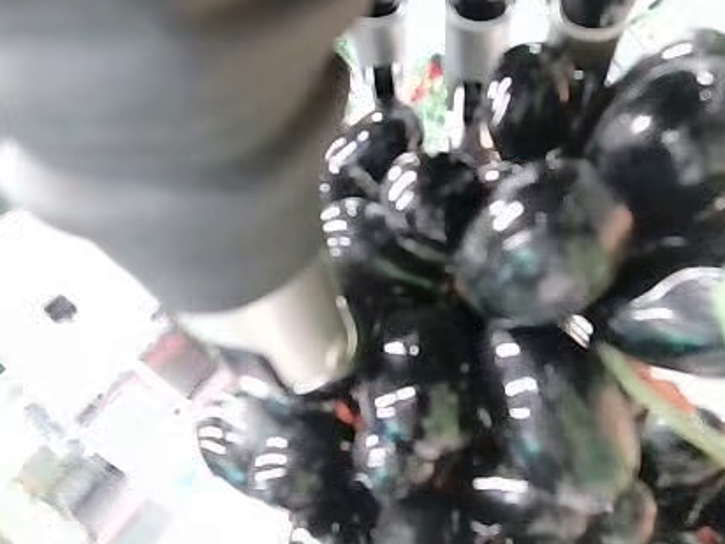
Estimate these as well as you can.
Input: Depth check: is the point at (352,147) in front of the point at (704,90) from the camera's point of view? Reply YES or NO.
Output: NO
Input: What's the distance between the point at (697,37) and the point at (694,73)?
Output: approx. 2.1 cm
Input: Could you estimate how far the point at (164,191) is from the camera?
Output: approx. 5.8 cm
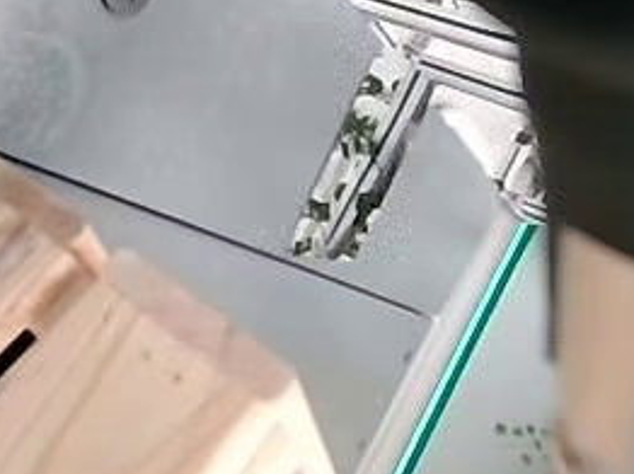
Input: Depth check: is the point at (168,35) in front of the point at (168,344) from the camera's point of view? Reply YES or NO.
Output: NO
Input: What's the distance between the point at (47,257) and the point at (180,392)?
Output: approx. 5.3 cm
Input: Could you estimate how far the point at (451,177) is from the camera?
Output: approx. 62.3 cm
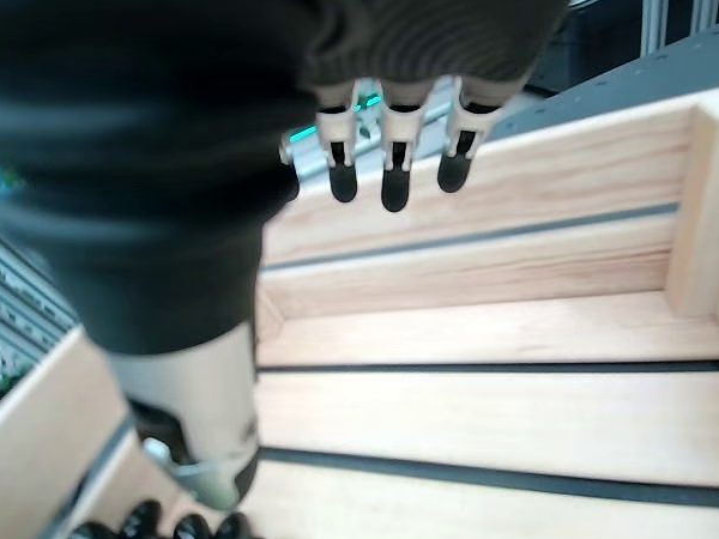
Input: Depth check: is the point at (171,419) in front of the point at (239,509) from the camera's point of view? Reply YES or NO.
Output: YES
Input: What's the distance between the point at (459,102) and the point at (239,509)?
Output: approx. 28.2 cm
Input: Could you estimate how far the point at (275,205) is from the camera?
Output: approx. 6.2 cm
